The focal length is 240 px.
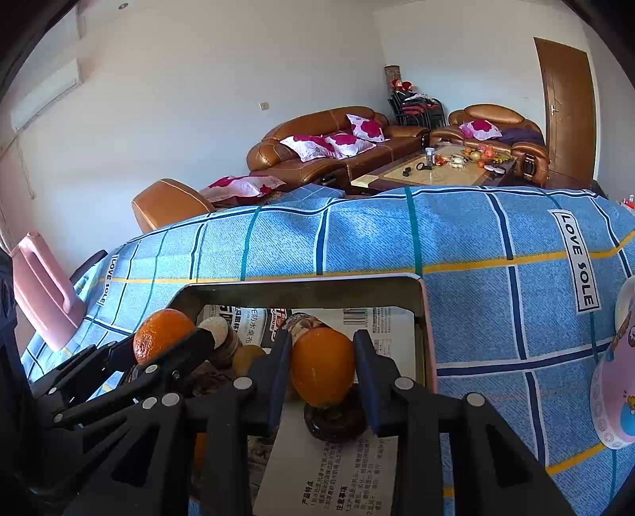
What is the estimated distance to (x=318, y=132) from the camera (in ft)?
7.663

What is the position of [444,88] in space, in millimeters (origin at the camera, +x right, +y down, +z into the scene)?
(1909, -2851, 2577)

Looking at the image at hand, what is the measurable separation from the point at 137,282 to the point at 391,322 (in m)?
0.339

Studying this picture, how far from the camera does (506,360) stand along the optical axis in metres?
0.121

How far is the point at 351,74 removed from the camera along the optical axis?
262.8 centimetres

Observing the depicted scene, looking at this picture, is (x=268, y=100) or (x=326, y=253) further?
(x=268, y=100)

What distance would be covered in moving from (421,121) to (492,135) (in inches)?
44.70

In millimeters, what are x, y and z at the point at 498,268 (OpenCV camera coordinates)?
(134, -4, 148)

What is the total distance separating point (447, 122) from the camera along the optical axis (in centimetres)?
291.9

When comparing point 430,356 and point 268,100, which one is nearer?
point 430,356

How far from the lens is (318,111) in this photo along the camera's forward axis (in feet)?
8.448

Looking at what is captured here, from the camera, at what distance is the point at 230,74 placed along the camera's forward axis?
174.0 centimetres

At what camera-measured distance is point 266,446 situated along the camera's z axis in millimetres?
119

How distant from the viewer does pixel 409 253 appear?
0.595 feet

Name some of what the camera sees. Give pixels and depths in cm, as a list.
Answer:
- dark round fruit [335, 421]: 10.5 cm
- smooth orange [322, 367]: 10.0 cm
- tray [302, 284]: 17.3 cm

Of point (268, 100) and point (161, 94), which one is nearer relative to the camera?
point (161, 94)

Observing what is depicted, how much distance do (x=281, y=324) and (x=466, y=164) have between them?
1.642 m

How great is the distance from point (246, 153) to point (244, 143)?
0.108 m
